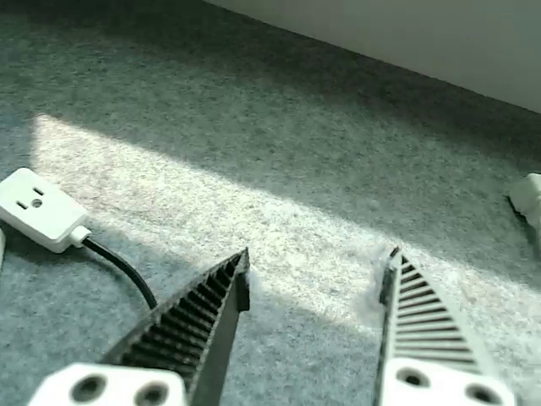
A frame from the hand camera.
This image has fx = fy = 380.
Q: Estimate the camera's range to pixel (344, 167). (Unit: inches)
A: Roughly 12.1in
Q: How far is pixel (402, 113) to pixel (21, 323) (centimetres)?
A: Roughly 33.9cm
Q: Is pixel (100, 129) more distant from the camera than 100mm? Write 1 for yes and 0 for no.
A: 1
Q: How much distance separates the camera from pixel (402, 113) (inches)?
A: Roughly 14.4in
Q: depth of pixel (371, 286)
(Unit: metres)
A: Roughly 0.247m
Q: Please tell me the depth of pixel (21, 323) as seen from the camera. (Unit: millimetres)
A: Roughly 198mm
